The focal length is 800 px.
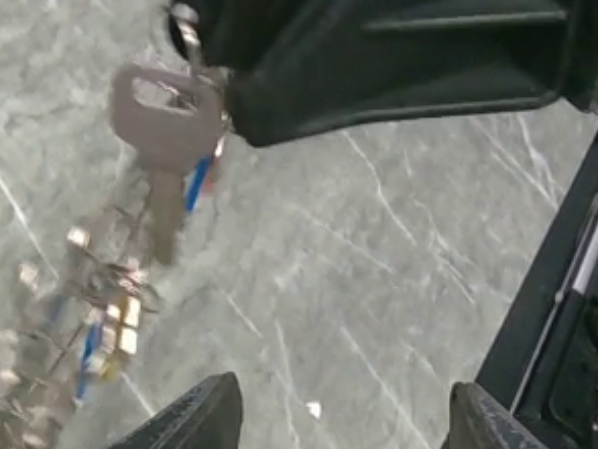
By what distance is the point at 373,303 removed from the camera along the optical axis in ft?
1.58

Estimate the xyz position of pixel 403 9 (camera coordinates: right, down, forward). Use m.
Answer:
(0.023, -0.047, 0.178)

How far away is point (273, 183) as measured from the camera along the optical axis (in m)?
0.51

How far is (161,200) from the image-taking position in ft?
0.59

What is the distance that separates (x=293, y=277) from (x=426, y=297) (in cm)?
9.0

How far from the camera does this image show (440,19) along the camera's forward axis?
179mm

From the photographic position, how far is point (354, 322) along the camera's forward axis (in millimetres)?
470

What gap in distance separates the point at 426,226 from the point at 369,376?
0.13 meters

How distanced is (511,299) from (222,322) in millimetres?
207

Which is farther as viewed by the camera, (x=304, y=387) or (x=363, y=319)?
(x=363, y=319)

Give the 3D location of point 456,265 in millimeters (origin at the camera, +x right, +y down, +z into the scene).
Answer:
(106, 27, 529)

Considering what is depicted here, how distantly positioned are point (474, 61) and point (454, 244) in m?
0.35

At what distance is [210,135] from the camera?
177mm

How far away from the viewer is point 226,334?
434 mm

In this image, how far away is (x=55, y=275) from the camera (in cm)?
41.9

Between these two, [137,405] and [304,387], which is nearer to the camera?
[137,405]

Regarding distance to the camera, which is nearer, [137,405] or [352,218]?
[137,405]

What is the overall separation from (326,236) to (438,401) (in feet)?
0.41

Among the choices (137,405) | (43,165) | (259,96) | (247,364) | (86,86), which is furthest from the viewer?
(86,86)

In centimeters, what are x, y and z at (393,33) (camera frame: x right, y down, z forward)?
(2.1, -4.2, 18.1)

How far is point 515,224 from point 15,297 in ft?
1.14

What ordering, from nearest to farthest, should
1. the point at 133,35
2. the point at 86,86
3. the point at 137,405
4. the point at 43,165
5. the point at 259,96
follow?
the point at 259,96 < the point at 137,405 < the point at 43,165 < the point at 86,86 < the point at 133,35

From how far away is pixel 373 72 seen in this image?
7.30 inches
